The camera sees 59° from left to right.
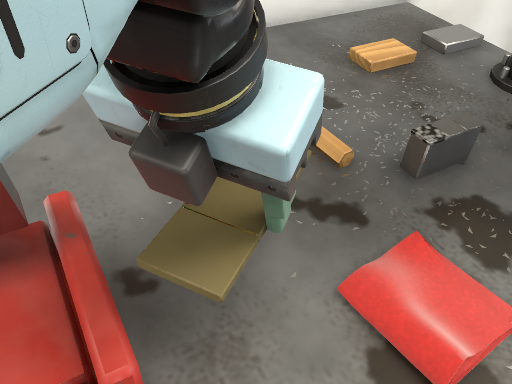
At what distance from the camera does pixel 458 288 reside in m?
0.417

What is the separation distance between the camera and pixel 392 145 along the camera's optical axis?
591 mm

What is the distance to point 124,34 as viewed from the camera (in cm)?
15.9

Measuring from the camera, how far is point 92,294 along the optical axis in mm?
301

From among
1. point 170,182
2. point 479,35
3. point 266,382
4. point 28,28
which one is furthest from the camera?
point 479,35

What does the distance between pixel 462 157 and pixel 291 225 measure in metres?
0.250

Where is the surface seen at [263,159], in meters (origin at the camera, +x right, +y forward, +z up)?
(0.003, 0.199, 0.014)

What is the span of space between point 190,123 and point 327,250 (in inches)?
11.59

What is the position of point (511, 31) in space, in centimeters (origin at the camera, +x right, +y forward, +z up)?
(72.1, 126.6, 45.3)

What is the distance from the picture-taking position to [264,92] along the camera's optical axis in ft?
0.665

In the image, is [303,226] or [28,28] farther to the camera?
[303,226]

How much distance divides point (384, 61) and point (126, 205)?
1.597 ft

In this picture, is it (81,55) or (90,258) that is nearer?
(81,55)

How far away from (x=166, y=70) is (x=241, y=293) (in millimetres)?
284

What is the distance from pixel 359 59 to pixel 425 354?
0.526 metres

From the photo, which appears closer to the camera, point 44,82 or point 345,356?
point 44,82

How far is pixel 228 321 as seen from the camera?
1.270ft

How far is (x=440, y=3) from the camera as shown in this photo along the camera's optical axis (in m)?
1.052

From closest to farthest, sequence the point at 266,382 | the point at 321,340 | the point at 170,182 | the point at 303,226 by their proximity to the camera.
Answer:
1. the point at 170,182
2. the point at 266,382
3. the point at 321,340
4. the point at 303,226

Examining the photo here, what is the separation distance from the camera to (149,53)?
159 millimetres

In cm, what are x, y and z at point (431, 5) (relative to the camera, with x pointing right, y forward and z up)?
(40.7, 104.1, 43.3)

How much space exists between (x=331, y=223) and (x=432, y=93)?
34.6cm

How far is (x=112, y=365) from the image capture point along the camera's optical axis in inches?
10.48
